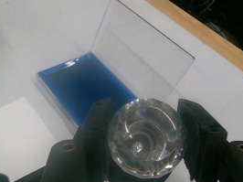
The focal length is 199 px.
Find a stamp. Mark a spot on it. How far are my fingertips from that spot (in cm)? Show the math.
Where the fingertips would meet: pixel (144, 121), depth ≈ 11.2 cm
Stamp: pixel (145, 137), depth ≈ 8.8 cm
Ahead = object depth − fingertip depth = 8.8 − 11.2 = -2.4 cm
Right of the fingertips ≈ -0.1 cm
Down from the fingertips ≈ 0.6 cm
Distance = √(ahead² + right² + down²) = √((-2.4)² + (-0.1)² + 0.6²) = 2.5 cm
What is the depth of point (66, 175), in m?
0.059
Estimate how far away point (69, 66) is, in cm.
27.5
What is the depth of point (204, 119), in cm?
8.3
